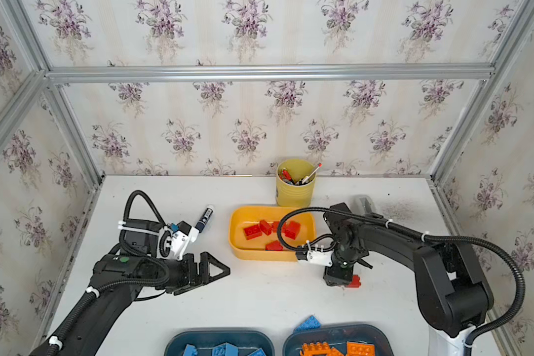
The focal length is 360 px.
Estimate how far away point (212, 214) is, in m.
1.118
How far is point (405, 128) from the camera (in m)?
1.157
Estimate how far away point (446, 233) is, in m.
1.116
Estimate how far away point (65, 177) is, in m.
1.093
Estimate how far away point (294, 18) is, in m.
0.909
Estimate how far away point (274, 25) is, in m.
0.919
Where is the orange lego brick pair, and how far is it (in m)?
(366, 351), 0.852 m
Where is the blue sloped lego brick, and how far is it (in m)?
(223, 351), 0.823 m
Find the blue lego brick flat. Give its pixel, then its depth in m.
(190, 353), 0.822 m
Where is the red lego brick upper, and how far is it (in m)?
(251, 232), 1.063 m
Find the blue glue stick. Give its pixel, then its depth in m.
(208, 213), 1.112 m
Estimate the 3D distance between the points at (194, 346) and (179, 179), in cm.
59.1
